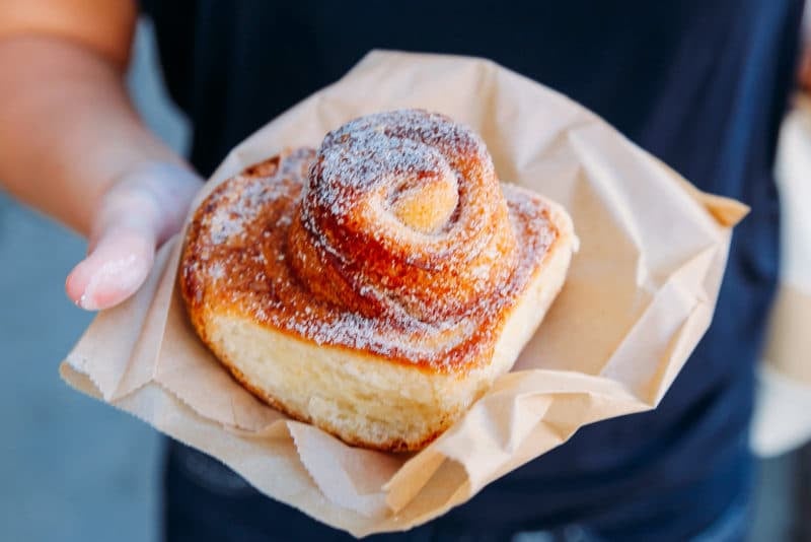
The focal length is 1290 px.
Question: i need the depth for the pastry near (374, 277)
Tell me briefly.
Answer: Maybe 375 mm.

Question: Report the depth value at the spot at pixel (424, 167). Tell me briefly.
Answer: I'd say 381 mm.

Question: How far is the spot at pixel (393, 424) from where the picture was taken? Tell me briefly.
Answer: Its depth is about 384 mm.

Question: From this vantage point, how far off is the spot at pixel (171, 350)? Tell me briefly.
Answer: Maybe 395 mm.

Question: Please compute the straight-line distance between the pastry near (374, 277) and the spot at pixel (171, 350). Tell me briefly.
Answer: Best guess: 69 mm.

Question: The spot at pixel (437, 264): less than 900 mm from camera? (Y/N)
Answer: Y

